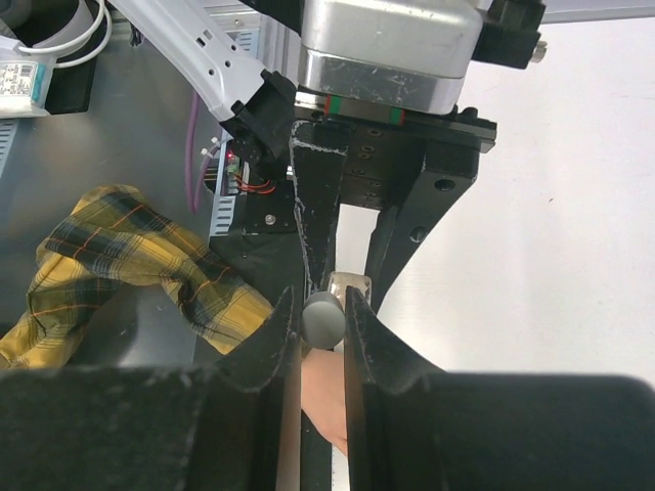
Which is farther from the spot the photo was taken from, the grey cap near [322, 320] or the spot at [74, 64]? the spot at [74, 64]
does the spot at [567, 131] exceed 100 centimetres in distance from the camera no
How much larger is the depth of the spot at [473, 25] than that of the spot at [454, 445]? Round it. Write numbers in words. six centimetres
